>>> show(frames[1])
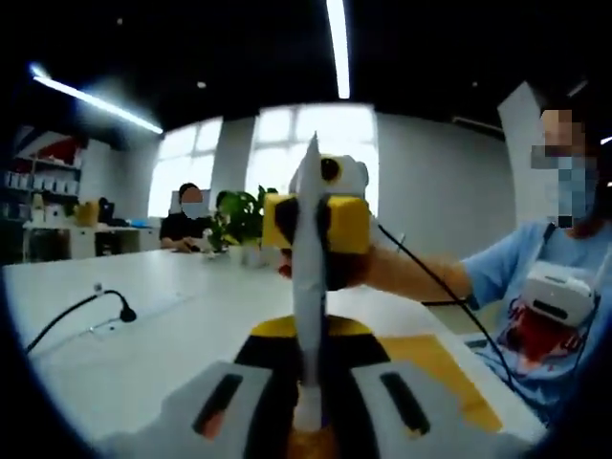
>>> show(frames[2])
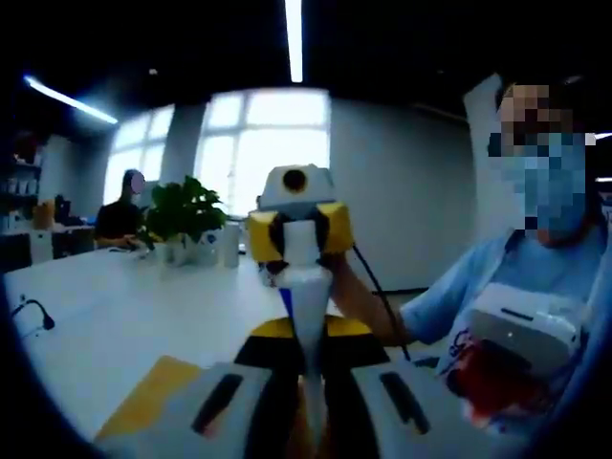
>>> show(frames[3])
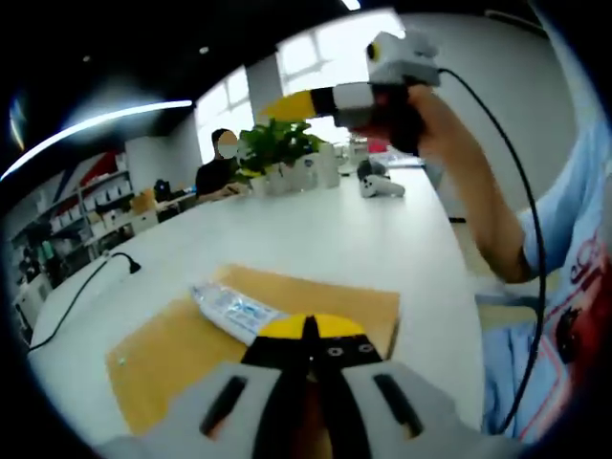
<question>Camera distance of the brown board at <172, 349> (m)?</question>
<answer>The estimated depth of the brown board at <172, 349> from the camera is 0.11 meters.</answer>
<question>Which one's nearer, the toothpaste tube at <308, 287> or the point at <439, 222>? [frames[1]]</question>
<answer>In the depth comparison of the toothpaste tube at <308, 287> and the point at <439, 222>, the closer one is the toothpaste tube at <308, 287>.</answer>
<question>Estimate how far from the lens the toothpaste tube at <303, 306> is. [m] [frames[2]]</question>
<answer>The toothpaste tube at <303, 306> lies at roughly 0.08 meters from the camera.</answer>
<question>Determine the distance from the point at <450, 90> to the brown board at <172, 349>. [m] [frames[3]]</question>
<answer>In the real scene, the point at <450, 90> and the brown board at <172, 349> are separated by 2.54 meters, point to point.</answer>
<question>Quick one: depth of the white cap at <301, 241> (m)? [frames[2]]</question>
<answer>Looking through the camera, the white cap at <301, 241> is about 0.09 meters away.</answer>
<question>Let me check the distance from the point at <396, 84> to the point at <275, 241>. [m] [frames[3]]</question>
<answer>As the crow flies, the point at <396, 84> to the point at <275, 241> is 0.31 meters.</answer>
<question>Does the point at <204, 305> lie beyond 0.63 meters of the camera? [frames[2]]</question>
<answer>no</answer>
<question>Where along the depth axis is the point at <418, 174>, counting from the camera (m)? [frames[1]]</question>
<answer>The point at <418, 174> has a depth from the camera of 2.24 meters.</answer>
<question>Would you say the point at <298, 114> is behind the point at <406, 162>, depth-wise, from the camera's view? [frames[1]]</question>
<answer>yes</answer>
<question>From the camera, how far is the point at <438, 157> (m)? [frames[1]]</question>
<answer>Seen from the camera, the point at <438, 157> lies at a depth of 2.17 meters.</answer>
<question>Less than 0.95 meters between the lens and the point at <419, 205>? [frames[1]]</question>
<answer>no</answer>
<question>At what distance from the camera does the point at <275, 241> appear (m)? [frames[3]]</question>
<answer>The distance between the lens and the point at <275, 241> is 0.36 meters.</answer>
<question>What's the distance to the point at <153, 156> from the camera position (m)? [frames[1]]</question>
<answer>The point at <153, 156> is at a depth of 3.32 meters.</answer>
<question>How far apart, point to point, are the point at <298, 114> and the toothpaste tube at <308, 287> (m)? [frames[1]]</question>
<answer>Between the point at <298, 114> and the toothpaste tube at <308, 287>, the distance is 3.11 meters.</answer>
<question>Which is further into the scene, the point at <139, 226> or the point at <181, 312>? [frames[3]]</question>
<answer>Comparing the point at <181, 312> and the point at <139, 226>, the more distant object is the point at <139, 226>.</answer>
